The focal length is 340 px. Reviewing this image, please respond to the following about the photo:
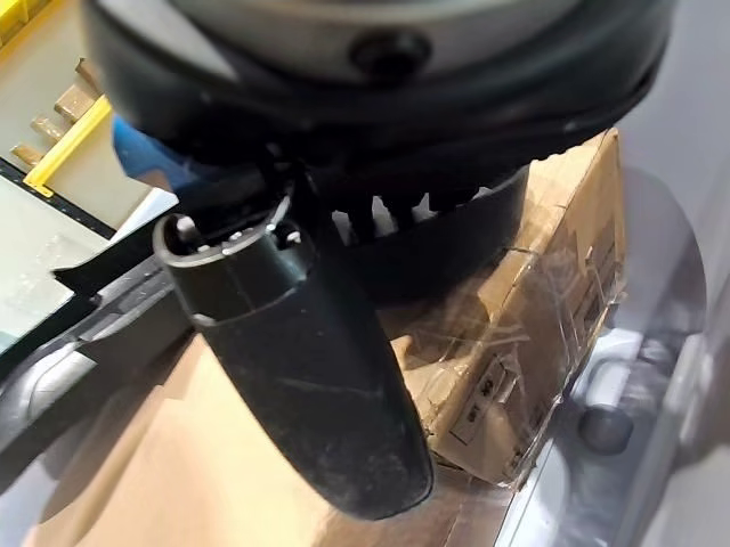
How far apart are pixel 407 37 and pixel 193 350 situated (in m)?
0.240

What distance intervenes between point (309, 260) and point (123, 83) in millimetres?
39

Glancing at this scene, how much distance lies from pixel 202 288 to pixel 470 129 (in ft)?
0.176

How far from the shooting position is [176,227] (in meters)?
0.067

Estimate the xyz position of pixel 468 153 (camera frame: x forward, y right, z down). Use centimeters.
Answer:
(6.4, 1.9, -2.4)

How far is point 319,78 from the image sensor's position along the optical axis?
0.051m

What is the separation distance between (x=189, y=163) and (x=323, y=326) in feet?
0.125

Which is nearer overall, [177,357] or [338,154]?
[338,154]

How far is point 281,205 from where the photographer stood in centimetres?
6.1

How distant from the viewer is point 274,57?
0.049 m

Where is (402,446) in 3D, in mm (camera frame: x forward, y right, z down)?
(82, 9, 38)

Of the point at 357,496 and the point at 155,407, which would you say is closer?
the point at 357,496

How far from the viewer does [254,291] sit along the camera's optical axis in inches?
2.41

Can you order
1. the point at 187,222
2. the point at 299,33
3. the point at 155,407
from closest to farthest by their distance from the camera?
the point at 299,33 → the point at 187,222 → the point at 155,407

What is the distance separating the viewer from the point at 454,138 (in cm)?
6.1

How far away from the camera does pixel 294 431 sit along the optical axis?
0.250ft

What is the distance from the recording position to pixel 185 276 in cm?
6.0
